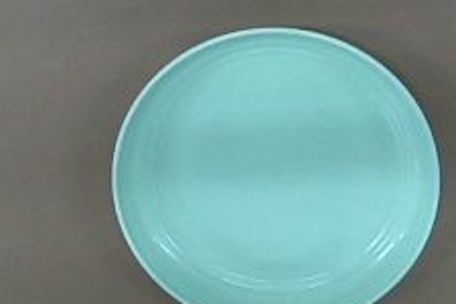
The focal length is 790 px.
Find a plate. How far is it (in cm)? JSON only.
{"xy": [278, 161], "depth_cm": 49.0}
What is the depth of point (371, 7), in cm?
47.1
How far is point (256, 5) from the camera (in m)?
0.471
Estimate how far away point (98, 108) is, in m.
0.487
